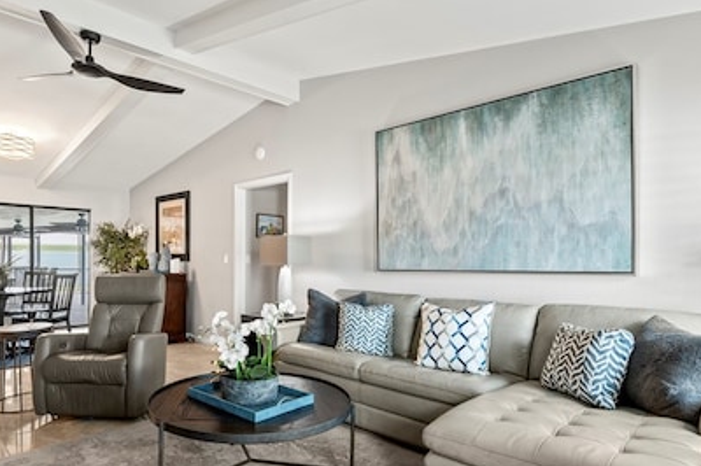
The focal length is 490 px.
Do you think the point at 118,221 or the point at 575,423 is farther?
the point at 118,221

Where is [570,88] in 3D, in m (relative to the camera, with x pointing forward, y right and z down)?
(3.47, 1.41, -0.94)

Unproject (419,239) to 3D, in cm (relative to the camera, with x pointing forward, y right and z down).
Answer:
(413, 54, 6)

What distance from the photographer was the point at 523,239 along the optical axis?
11.9ft

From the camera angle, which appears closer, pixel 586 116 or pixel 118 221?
pixel 586 116

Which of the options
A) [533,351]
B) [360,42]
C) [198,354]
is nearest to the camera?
[533,351]

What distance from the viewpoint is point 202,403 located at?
7.43 ft

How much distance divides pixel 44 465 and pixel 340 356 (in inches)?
76.8

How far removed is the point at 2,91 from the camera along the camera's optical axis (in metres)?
4.22

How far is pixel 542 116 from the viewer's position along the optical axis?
3574mm

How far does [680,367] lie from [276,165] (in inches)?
156

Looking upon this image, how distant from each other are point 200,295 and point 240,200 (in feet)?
4.84

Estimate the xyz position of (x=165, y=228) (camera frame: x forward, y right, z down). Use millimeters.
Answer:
(6974, -2795, -60)

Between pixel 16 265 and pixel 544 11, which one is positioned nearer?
pixel 544 11

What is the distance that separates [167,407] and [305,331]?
5.86 feet

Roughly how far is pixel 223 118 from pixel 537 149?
361cm

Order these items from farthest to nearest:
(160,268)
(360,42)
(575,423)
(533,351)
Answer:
1. (160,268)
2. (360,42)
3. (533,351)
4. (575,423)

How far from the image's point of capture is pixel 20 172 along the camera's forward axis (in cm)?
673

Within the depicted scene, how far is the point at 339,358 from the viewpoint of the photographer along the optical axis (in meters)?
3.44

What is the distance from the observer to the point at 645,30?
128 inches

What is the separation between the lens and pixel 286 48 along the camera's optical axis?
4058 millimetres

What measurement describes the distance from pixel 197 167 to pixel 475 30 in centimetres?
411

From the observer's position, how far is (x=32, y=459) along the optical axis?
8.14 feet
